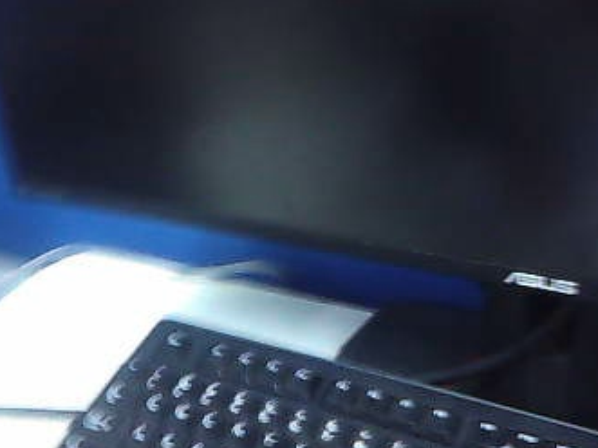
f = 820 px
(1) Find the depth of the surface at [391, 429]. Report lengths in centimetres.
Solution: 42.7
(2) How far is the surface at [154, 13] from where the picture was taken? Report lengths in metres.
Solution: 0.369
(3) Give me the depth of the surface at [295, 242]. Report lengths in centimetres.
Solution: 41.3
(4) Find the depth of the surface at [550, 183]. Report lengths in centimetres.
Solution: 33.3
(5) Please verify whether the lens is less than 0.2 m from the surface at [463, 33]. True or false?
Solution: False
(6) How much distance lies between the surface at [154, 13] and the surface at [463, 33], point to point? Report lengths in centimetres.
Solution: 14.3
